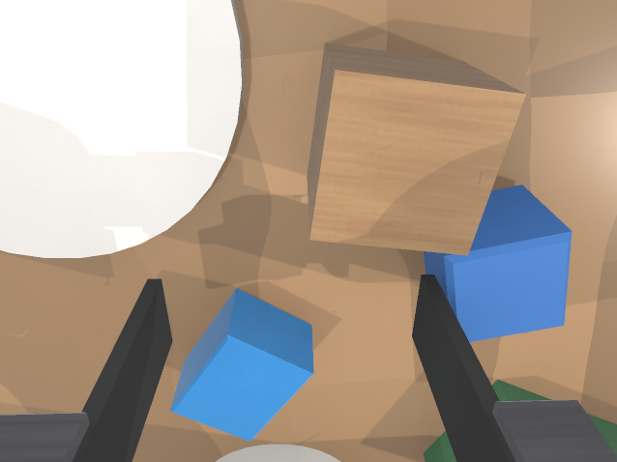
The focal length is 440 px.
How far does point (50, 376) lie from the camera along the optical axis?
5.65 inches

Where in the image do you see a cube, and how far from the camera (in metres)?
(405, 149), 0.075 metres

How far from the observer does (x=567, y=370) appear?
0.147 meters

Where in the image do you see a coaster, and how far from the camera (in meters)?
(111, 118), 0.098 meters

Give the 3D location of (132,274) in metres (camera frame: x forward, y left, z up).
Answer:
(0.124, 0.049, -0.012)

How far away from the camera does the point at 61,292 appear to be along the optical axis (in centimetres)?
12.7

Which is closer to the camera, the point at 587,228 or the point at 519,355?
the point at 587,228

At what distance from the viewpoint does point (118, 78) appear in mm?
94

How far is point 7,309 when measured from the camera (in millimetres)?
130

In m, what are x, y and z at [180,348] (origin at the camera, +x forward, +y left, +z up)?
(0.139, 0.040, -0.037)

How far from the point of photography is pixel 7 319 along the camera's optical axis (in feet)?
0.431

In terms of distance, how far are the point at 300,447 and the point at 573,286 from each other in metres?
0.108

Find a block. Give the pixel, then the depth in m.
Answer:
[245,366], 0.115 m

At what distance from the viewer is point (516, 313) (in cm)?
10.0

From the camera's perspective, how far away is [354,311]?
13.3 cm

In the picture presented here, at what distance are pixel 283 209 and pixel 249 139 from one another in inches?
0.79

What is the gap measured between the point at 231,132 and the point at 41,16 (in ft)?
0.140

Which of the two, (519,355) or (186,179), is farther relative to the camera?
(519,355)

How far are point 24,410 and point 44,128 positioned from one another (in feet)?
0.349

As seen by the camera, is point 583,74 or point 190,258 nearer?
point 583,74
